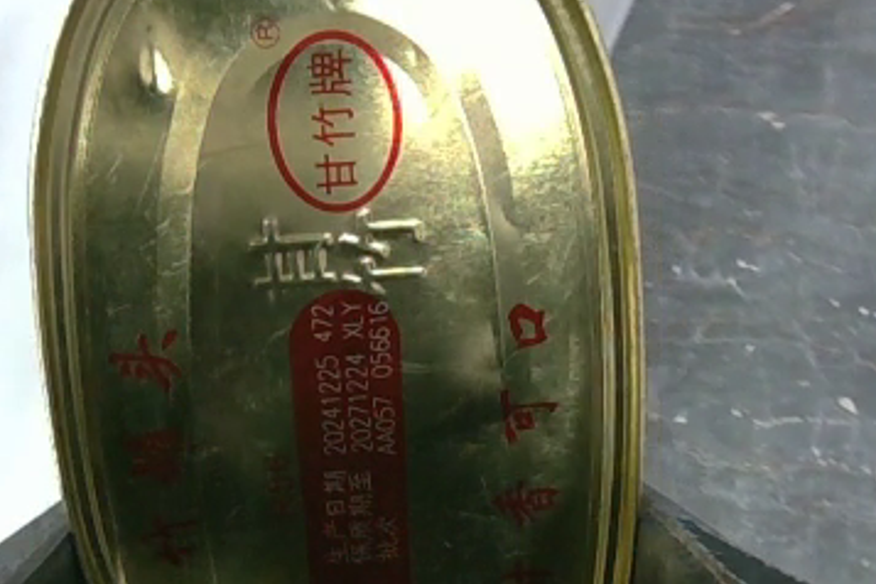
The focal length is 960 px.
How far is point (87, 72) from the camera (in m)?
0.102
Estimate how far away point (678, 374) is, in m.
0.477
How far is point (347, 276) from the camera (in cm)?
11.0
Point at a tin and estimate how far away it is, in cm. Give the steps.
Pixel: (337, 251)
Opposite edges: (50, 398), (641, 361)
Span in the image = √((641 − 50)² + (398 − 361)²) = 592 px
True span ≈ 7.0 cm
Depth = focal length × true span ÷ span in the image = 960 × 7.0 ÷ 592 = 11.4 cm
